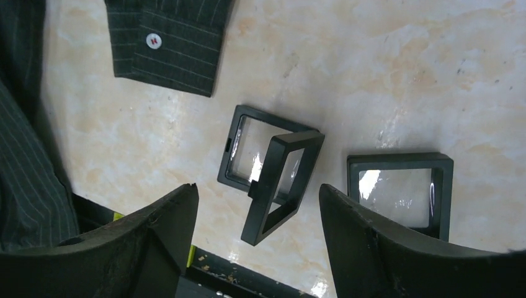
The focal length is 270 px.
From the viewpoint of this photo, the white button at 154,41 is 213 mm away.
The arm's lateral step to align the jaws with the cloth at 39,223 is 253 mm to the left.
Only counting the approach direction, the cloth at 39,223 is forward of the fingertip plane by 53 mm.
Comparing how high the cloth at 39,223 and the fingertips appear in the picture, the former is lower.
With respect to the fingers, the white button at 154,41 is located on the left.
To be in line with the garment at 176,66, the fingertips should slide 67 mm to the left.
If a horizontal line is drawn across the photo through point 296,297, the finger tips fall above it.
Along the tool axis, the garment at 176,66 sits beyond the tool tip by 113 mm.
